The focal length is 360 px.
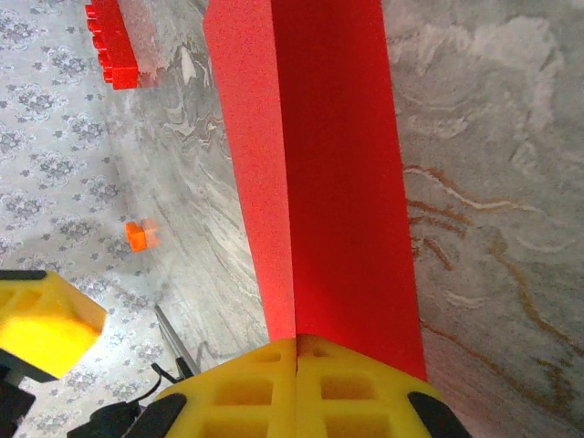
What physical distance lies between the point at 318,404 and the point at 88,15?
338mm

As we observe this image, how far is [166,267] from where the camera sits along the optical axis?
439mm

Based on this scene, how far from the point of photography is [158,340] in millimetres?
750

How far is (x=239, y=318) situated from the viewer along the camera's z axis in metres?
0.22

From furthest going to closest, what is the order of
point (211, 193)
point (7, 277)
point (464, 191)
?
point (211, 193) → point (7, 277) → point (464, 191)

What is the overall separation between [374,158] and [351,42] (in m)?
0.03

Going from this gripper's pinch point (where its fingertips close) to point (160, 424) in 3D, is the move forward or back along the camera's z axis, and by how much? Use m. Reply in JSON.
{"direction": "back", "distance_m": 0.038}

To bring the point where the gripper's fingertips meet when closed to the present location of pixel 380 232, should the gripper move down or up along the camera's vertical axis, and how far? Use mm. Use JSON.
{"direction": "up", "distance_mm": 32}

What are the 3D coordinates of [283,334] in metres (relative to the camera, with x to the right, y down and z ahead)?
(-0.004, 0.050, 0.156)

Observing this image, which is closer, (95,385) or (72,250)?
(72,250)

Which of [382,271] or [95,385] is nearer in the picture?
[382,271]

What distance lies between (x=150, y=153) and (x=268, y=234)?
23.6cm

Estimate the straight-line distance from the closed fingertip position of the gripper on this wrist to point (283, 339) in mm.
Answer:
9

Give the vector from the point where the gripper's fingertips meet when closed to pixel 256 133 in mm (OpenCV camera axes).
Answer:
(-14, -66, 32)

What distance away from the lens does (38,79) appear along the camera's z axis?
0.60 metres

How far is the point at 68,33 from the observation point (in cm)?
62.0

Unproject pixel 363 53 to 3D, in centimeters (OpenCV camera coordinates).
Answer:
(1.5, -3.5, 7.5)

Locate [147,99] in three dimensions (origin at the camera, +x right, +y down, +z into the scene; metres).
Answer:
(-0.117, -0.096, 0.284)

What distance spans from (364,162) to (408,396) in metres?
0.05

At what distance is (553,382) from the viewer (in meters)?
0.06

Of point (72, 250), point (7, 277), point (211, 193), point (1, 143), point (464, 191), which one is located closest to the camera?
point (464, 191)

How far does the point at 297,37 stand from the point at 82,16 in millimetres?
735

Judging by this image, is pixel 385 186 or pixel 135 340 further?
pixel 135 340

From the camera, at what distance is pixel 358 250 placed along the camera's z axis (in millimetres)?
85

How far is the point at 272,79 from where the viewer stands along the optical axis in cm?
10.4

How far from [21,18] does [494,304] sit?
31.26 inches

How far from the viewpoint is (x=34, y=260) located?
625 mm
